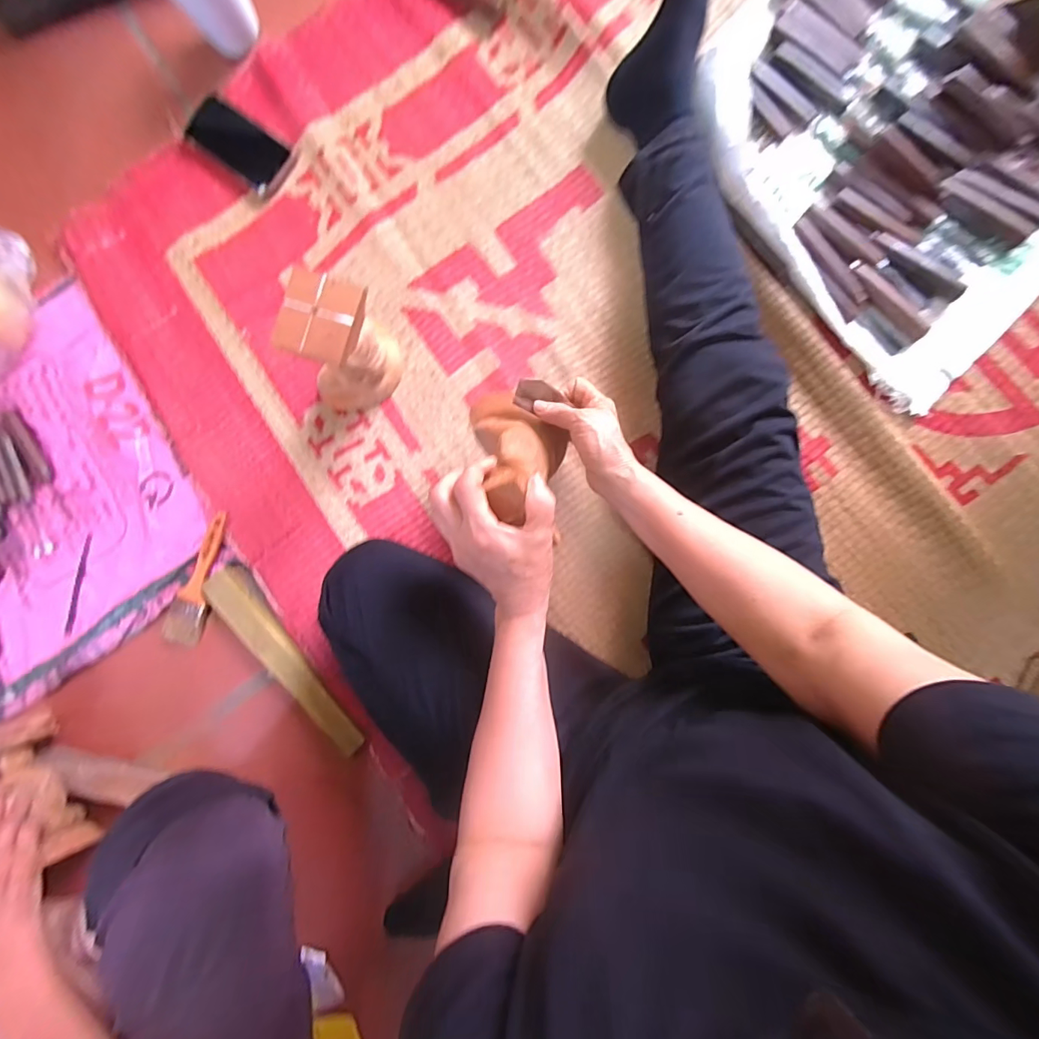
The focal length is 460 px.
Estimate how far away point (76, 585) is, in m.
0.611
